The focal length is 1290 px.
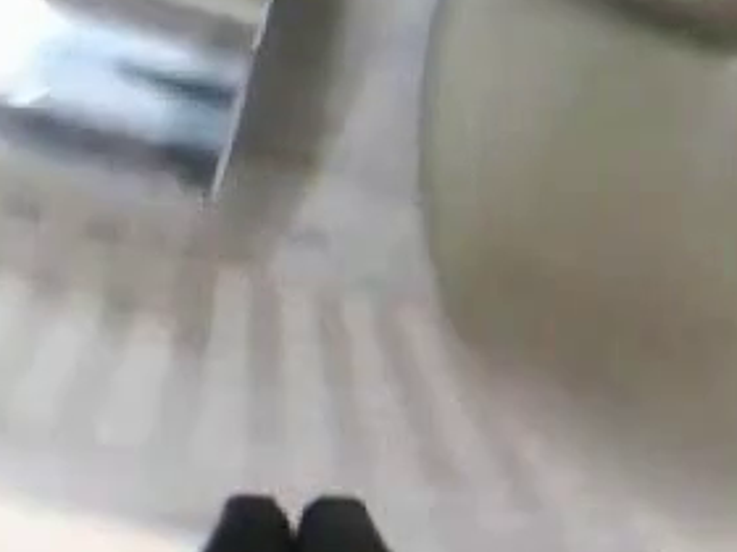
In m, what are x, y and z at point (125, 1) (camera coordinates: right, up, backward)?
(-0.028, 0.032, -0.149)

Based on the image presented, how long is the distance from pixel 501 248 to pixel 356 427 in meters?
0.037

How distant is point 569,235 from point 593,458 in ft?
0.124

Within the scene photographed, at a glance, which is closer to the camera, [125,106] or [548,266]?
[125,106]

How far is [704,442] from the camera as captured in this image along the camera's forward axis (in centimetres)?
21.8

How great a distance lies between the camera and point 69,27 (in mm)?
149

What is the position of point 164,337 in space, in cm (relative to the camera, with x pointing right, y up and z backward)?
(-3.3, -1.0, -20.9)

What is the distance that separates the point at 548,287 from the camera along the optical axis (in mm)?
211

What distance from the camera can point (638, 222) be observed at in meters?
0.210

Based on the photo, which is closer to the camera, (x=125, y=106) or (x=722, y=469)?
(x=125, y=106)

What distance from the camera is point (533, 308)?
0.696ft

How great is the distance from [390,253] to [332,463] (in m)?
0.036

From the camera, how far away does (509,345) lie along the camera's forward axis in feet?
0.703

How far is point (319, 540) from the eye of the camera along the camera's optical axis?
0.109 m

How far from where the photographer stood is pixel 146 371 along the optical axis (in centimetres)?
20.9

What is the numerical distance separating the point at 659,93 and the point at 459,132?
0.031 m

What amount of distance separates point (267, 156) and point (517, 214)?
0.041 metres

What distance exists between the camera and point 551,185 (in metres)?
0.208

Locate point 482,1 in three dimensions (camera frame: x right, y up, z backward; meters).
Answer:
(0.017, 0.042, -0.199)

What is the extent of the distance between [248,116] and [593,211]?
57 mm
